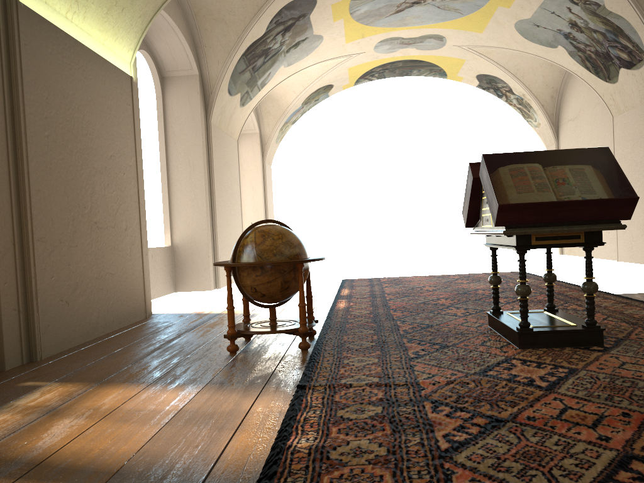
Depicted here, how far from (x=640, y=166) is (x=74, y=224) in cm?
1398

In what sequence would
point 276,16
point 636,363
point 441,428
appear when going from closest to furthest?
point 441,428 < point 636,363 < point 276,16

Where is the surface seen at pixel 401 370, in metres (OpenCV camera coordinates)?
(0.69, 1.02, 4.84)

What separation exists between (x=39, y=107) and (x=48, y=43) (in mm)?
883

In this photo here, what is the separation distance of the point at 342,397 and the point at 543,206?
2579 mm

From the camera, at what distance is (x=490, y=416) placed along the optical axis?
11.6 feet

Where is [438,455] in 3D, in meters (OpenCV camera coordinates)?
(0.63, 1.09, 2.99)

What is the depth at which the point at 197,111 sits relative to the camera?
44.2 feet

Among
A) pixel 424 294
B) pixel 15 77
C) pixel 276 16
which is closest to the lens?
pixel 15 77

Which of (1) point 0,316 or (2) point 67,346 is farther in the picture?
(2) point 67,346

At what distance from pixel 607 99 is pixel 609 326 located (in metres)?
12.1

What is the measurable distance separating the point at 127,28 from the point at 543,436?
27.5ft

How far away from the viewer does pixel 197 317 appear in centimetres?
897

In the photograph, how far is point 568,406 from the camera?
3666mm

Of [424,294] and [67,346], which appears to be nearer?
[67,346]

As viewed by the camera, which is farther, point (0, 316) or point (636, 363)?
point (0, 316)

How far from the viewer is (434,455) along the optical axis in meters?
2.99

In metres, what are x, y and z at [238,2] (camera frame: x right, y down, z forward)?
(-1.87, -5.58, 12.43)

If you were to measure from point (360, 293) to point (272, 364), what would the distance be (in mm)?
5805

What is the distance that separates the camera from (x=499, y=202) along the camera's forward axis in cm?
514

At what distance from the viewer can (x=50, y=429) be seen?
3831mm

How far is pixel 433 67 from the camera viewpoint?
2142 centimetres

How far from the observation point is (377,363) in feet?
16.8
